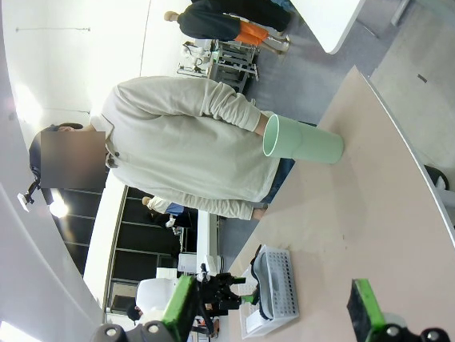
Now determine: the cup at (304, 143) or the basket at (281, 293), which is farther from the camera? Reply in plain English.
Comparing how far the cup at (304, 143) and the basket at (281, 293) are from the camera, the farther is the basket.
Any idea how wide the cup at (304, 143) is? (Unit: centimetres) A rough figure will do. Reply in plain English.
From the image, the width of the cup at (304, 143) is estimated at 7 cm.
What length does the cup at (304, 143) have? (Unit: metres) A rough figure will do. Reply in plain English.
Physically, the cup at (304, 143) is about 0.17 m in length.
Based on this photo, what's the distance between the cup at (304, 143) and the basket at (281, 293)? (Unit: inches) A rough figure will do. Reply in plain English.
Measured in 3D, the distance from the cup at (304, 143) to the basket at (281, 293) is 15 in.
